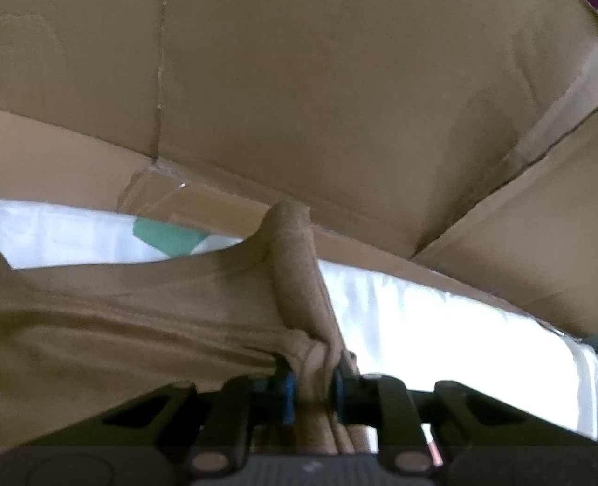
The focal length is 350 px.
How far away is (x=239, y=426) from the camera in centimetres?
6.8

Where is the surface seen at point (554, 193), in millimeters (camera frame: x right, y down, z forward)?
(133, -29, 143)

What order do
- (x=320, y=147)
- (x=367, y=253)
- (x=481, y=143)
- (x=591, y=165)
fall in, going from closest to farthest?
(x=591, y=165) < (x=481, y=143) < (x=320, y=147) < (x=367, y=253)

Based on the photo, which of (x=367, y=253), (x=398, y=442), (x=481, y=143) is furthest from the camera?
(x=367, y=253)

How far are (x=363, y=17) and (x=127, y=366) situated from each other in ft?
0.618

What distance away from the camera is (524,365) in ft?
0.630

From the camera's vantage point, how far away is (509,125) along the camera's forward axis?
14.7 cm

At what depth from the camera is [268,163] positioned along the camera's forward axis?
0.221 m

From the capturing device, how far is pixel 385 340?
7.30 inches

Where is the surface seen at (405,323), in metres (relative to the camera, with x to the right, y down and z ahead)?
(0.062, 0.047, 0.192)

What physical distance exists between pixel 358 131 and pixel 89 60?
0.192 meters

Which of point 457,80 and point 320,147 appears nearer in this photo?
point 457,80

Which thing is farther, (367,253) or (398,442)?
(367,253)

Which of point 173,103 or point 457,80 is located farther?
point 173,103

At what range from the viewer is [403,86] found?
0.504 feet

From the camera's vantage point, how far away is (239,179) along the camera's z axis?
0.238 m

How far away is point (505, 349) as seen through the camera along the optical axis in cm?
19.6

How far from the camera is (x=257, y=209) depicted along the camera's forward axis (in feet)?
0.782

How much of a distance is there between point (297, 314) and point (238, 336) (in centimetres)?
2.9

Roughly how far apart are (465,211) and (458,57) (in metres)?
0.094

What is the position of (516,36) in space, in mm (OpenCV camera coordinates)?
(94, -95, 110)

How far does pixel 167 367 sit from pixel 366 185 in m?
0.155

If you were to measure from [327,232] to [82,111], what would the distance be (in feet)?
0.726
